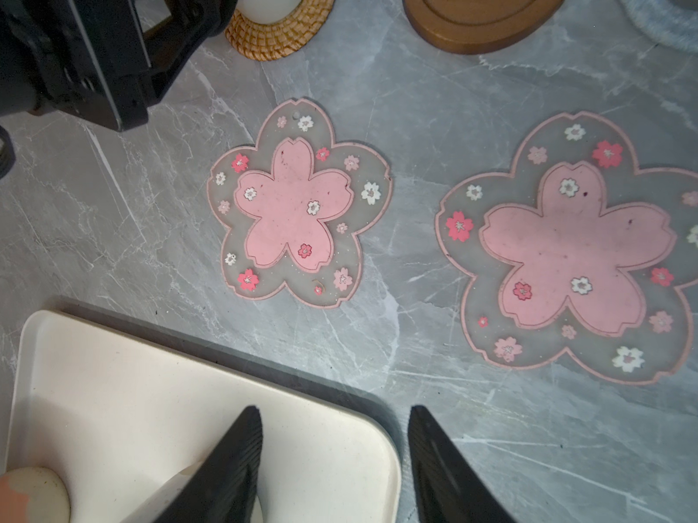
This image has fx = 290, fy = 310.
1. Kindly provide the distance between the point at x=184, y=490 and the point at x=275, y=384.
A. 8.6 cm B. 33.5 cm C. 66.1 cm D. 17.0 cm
D
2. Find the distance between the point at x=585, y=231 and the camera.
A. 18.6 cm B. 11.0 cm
A
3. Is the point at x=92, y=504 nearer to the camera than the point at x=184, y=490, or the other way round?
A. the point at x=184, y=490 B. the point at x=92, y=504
A
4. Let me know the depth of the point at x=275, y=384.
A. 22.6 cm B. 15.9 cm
A
